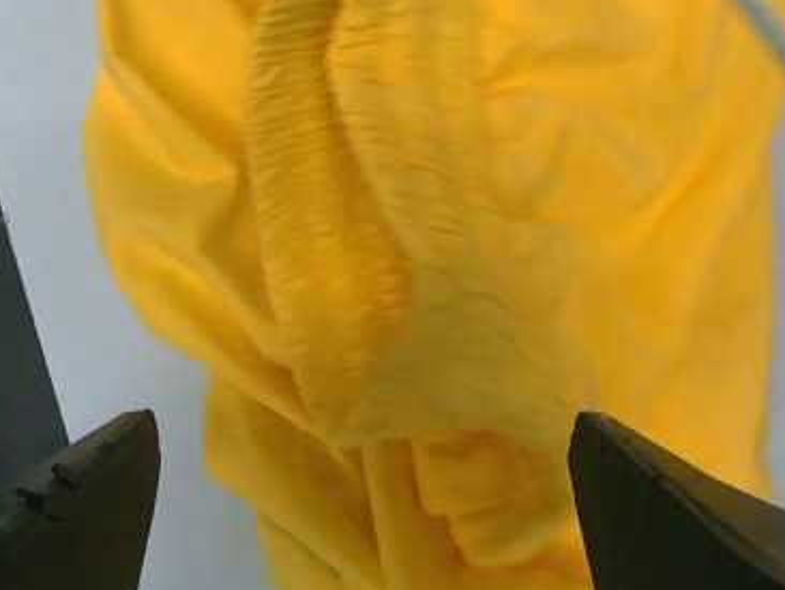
**Question:** Point to the waistband, then give the depth in inches.
**Answer:** (318, 136), 9 inches

